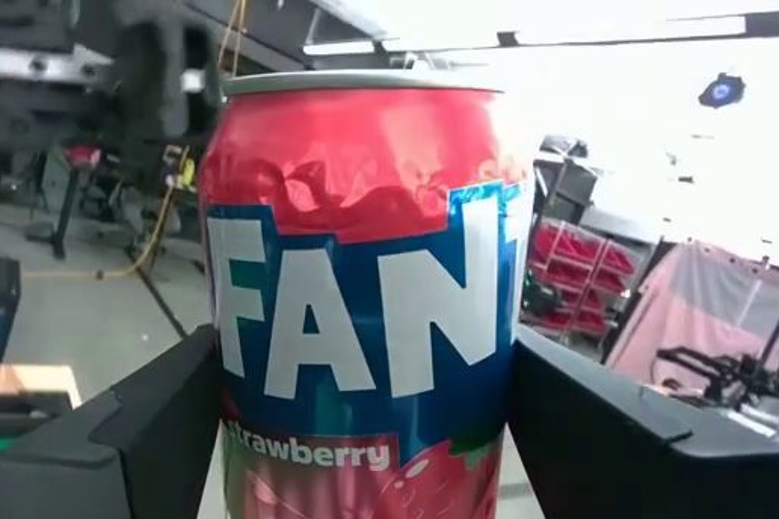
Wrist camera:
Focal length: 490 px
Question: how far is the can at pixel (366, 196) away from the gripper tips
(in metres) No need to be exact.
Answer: 0.05 metres.

